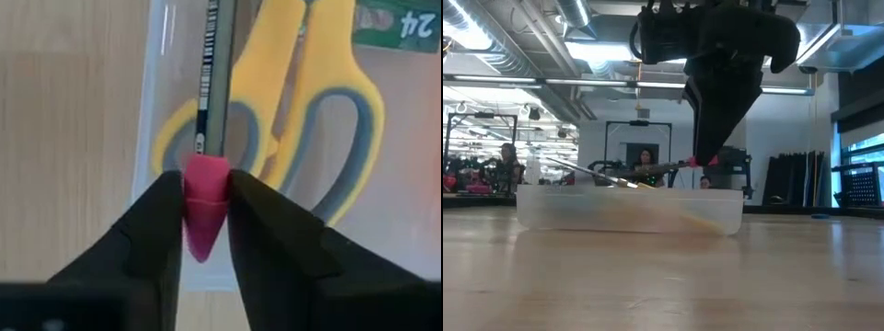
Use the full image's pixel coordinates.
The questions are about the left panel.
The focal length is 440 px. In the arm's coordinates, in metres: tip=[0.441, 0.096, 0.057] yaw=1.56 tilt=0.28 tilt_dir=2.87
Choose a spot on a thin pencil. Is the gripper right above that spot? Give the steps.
Thin pencil: pixel (221, 19)
Where the gripper would land: (201, 200)
Gap right in the picture ~ 0.003 m
Gap up in the picture ~ 0.044 m
Picture right, in the arm's axes = (cos(yaw), sin(yaw)) = (cos(1.56), sin(1.56)) = (0.011, 1.000)
Picture up, in the arm's axes = (-sin(yaw), cos(yaw)) = (-1.000, 0.011)
Move = gap right * picture right + gap up * picture up = 0.003 * (0.011, 1.000) + 0.044 * (-1.000, 0.011) = (-0.044, 0.003) m
Goal = tip + move = (0.441, 0.096) + (-0.044, 0.003) = (0.397, 0.099) m
Distance to move = sqrt((-0.044)**2 + 0.003**2) = 0.044 m
Lined up (within 0.02 m)? 0.044 >= 0.02, so no
